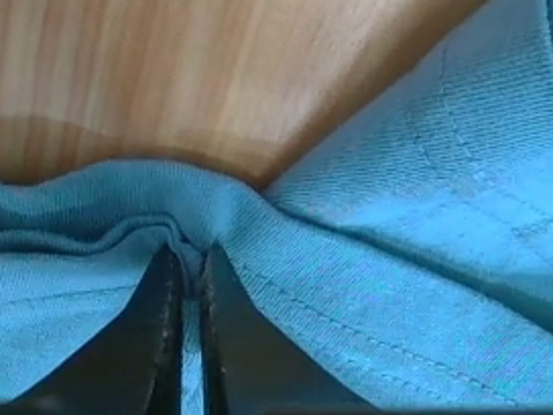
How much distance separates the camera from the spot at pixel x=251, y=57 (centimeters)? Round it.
approximately 12cm

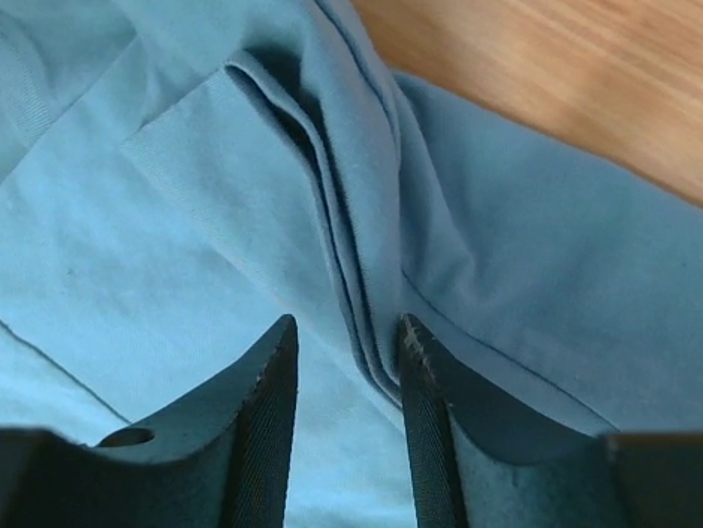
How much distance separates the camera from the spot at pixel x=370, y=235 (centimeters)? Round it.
approximately 14cm

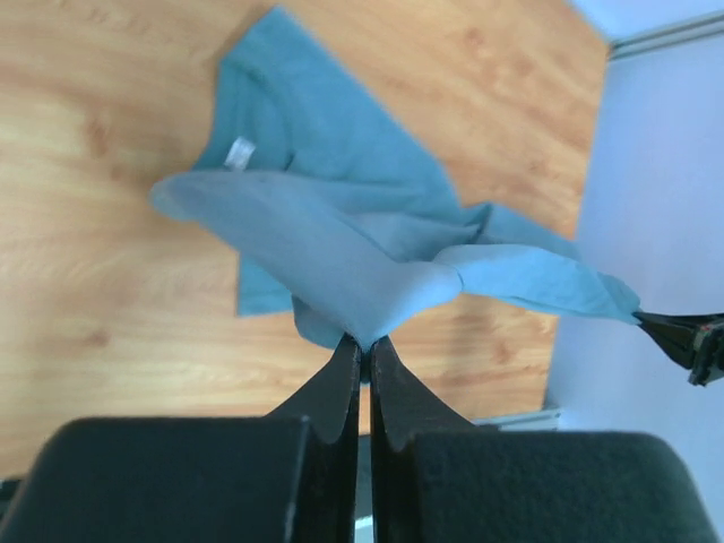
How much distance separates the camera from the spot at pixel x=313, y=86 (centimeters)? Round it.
approximately 47cm

